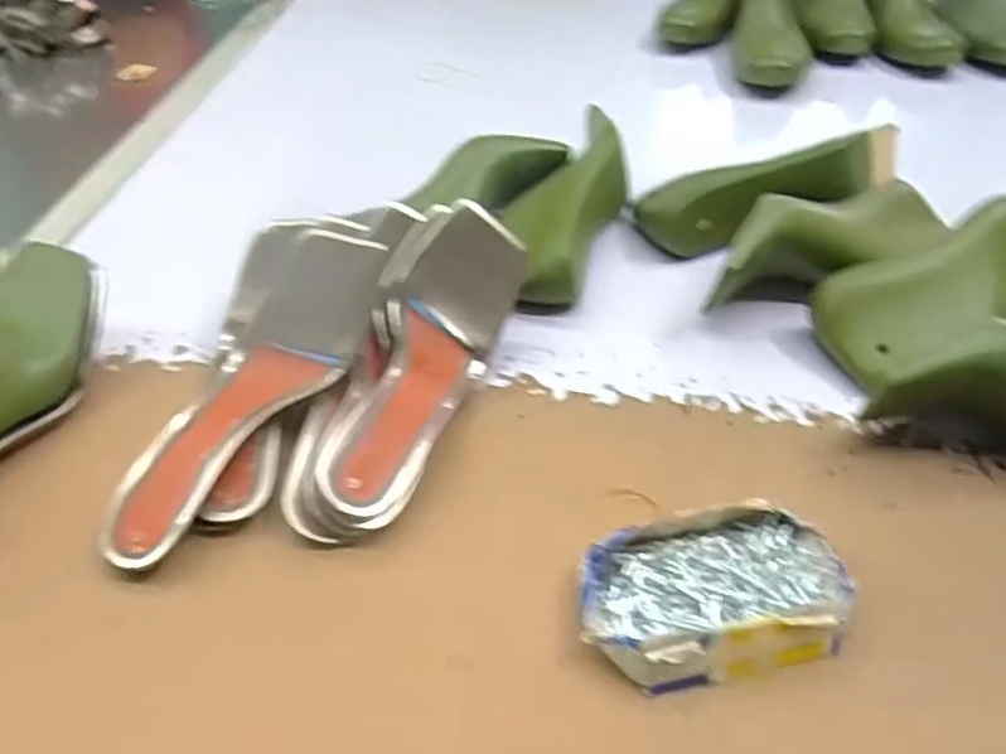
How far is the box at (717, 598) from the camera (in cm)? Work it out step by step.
Edges: (580, 630), (848, 573)
Physical size ≈ 13.8 cm
Size in the image = √((848 - 580)² + (630 - 573)²) = 274 px
Focal length ≈ 840 px
Depth = focal length · physical size / size in the image = 840 · 13.8 / 274 = 42.3 cm
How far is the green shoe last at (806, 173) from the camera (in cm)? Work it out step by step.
Edges: (637, 230), (896, 143)
Physical size ≈ 22.2 cm
Size in the image = √((896 - 637)² + (230 - 143)²) = 273 px
Depth = focal length · physical size / size in the image = 840 · 22.2 / 273 = 68.3 cm
